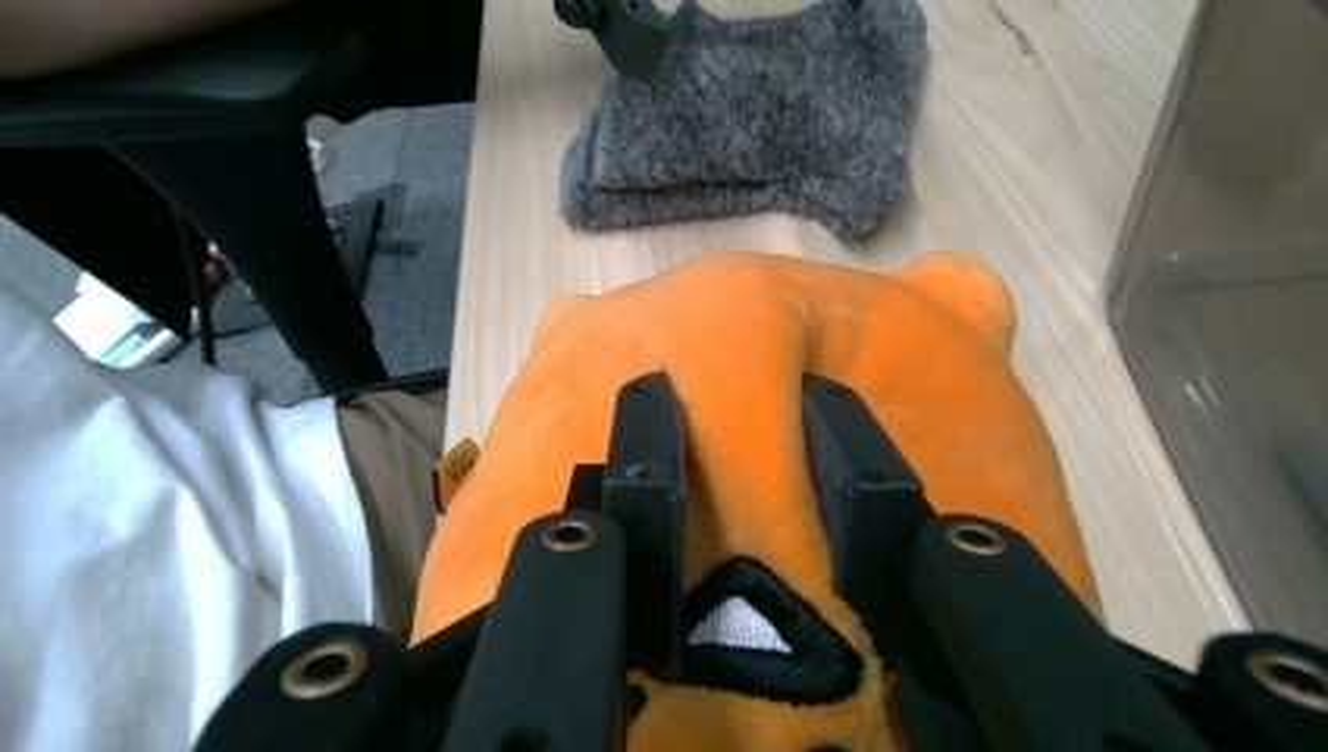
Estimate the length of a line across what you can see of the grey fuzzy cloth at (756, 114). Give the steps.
True size ≈ 12.5 cm
Endpoints: (596, 107), (909, 121)
Apparent size = sqrt((909 - 596)^2 + (121 - 107)^2) = 313 px
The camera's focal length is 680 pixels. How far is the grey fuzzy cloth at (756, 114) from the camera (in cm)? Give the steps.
Distance = focal length * true size / apparent size = 680 * 12.5 / 313 = 27.2 cm
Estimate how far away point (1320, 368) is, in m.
0.126
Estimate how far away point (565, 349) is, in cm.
13.7
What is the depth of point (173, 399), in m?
0.340
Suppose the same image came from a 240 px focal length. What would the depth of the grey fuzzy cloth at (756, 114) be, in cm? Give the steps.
Distance = focal length * true size / apparent size = 240 * 12.5 / 313 = 9.6 cm
